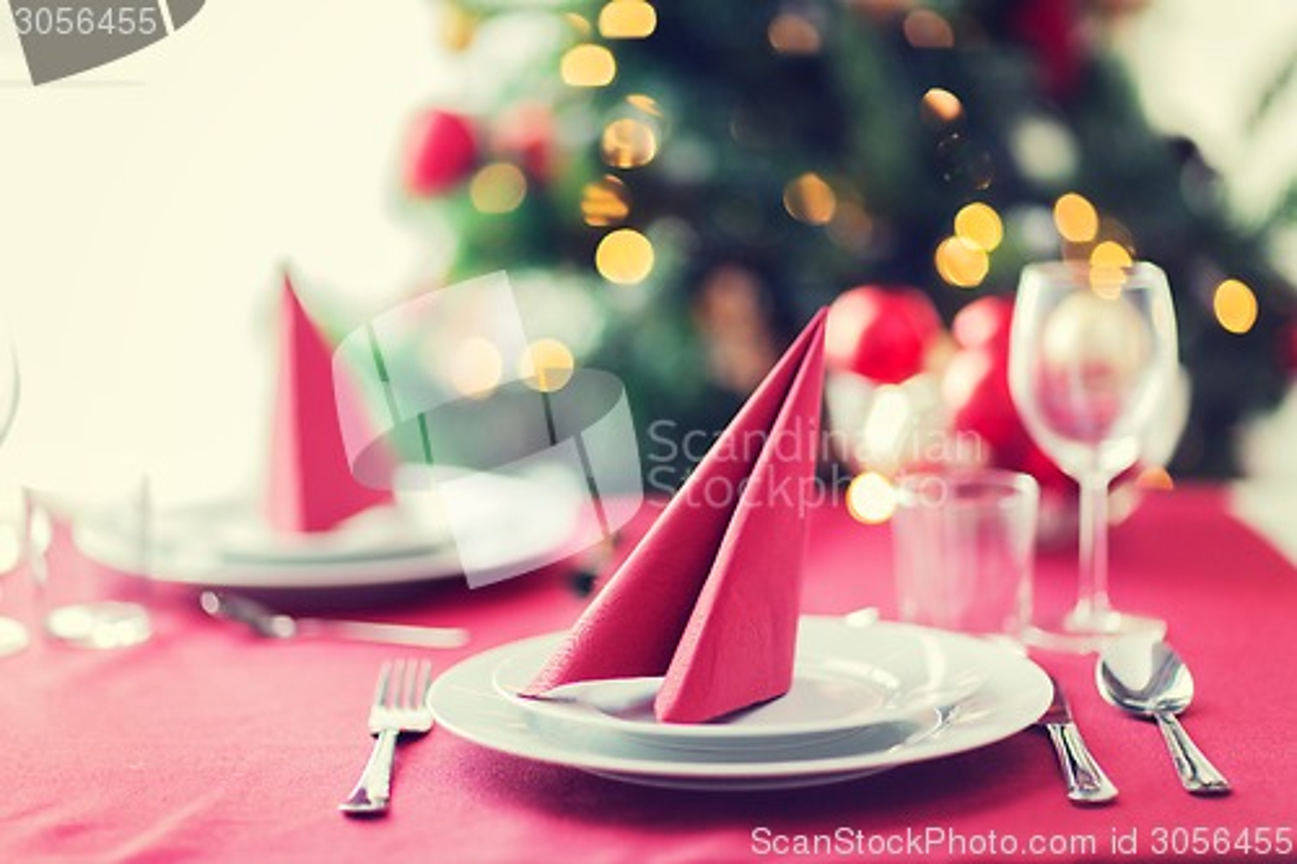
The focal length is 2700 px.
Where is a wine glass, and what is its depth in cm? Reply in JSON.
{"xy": [1093, 403], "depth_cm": 144.2}
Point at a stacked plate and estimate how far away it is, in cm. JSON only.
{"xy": [774, 738], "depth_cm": 110.1}
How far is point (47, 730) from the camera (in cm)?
122.7
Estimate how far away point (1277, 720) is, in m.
1.20
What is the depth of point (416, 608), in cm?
145.4
